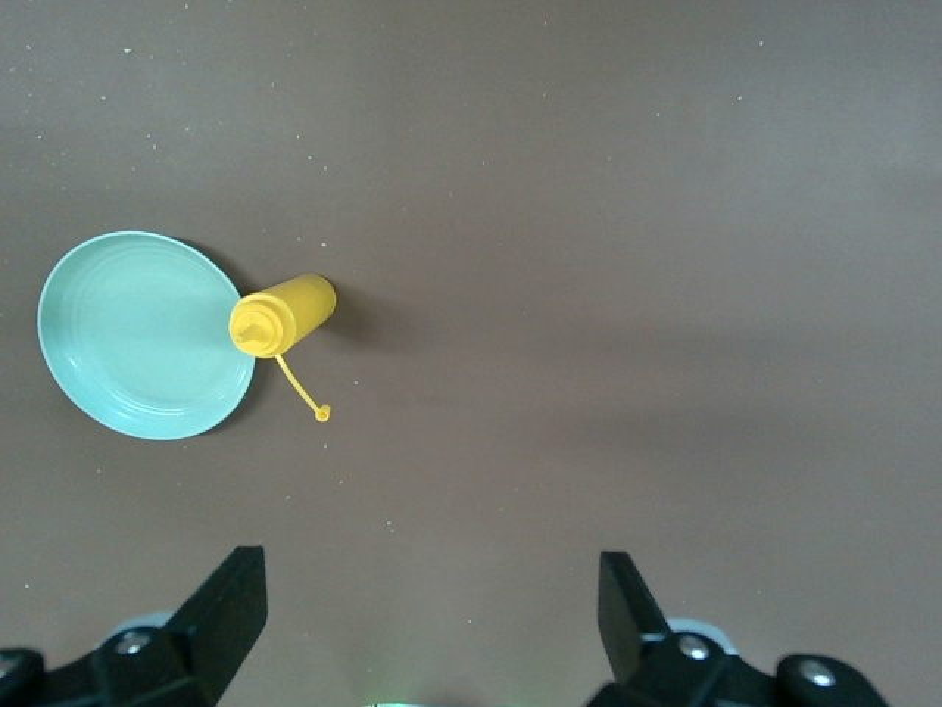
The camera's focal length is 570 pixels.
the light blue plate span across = 7.8 inches
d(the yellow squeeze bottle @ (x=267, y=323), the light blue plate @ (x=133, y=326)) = 9.2 inches
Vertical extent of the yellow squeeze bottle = 6.2 inches
